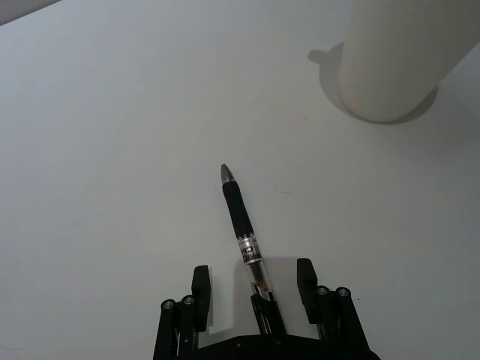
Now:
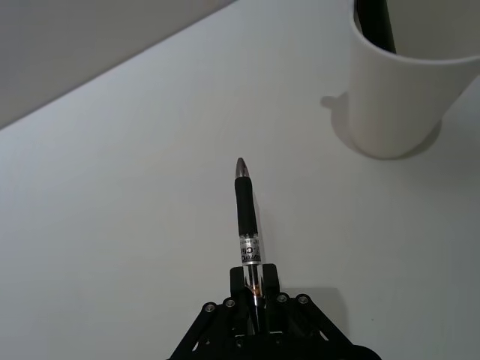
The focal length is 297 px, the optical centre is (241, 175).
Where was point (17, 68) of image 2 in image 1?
out of view
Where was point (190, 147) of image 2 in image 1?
[171, 120]
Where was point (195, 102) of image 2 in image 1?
[178, 72]
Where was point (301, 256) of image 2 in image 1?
[287, 241]
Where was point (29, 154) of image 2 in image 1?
out of view
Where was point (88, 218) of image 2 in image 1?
[52, 193]
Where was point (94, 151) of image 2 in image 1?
[61, 118]
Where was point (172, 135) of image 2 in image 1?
[152, 106]
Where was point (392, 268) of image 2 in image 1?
[380, 255]
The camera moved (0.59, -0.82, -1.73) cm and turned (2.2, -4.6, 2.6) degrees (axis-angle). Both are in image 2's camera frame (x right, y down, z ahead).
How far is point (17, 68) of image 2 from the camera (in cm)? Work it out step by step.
Match in image 1: out of view, so can't triangulate
Depth ≈ 32.8 cm
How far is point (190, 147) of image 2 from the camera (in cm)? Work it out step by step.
Match in image 1: (171, 120)
Lens distortion: small
Corrected for the turn = (171, 120) rotated by (-2.2, 4.6, -2.6) degrees = (194, 135)
Disparity in y = 135 - 147 = -12 px
Pixels from centre = 135 - 175 = -40 px
Depth = (focal length * move down - pixels from centre * move ahead) / disparity = (297 * (-0.82) - (-40) * (-1.73)) / (-12) = (-243.54 - 69.2) / (-12) = -312.74 / (-12) = 26.1 cm
